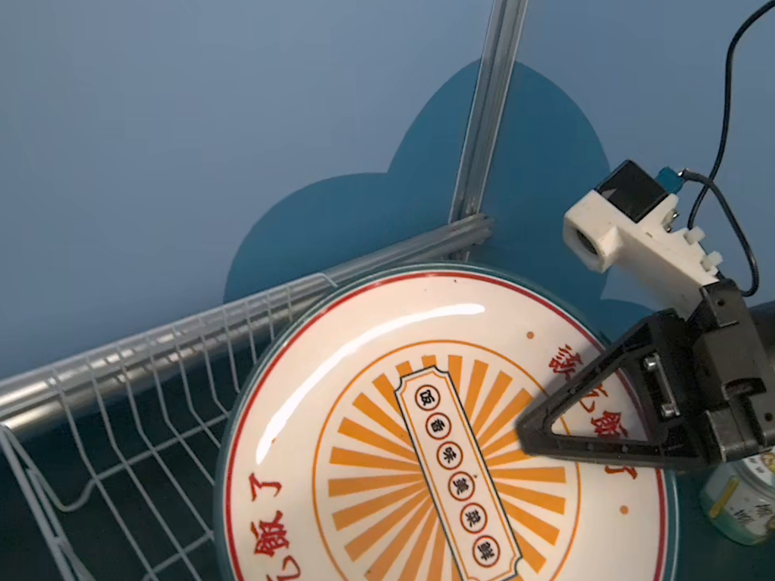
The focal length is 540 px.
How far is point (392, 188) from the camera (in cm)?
75.8
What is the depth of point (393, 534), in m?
0.231
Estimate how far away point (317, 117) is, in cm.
60.0
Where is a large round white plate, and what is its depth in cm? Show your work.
Pixel: (450, 576)
Endpoints: (218, 496), (675, 513)
Size in the image = √((675 − 218)² + (513 − 496)²) = 457 px
Actual size ≈ 19.6 cm
Distance from the camera = focal length × actual size ÷ size in the image = 540 × 19.6 ÷ 457 = 23.2 cm
